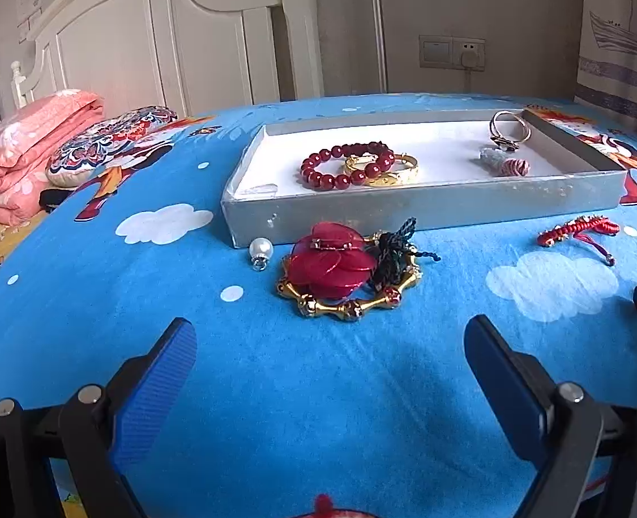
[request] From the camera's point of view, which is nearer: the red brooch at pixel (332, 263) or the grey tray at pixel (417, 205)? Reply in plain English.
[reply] Pretty sure it's the red brooch.
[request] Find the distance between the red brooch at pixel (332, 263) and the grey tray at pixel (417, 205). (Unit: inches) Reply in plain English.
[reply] Looks like 2.8 in.
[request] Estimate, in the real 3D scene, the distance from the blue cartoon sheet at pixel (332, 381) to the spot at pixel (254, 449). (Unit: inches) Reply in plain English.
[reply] They're about 1.6 in apart.
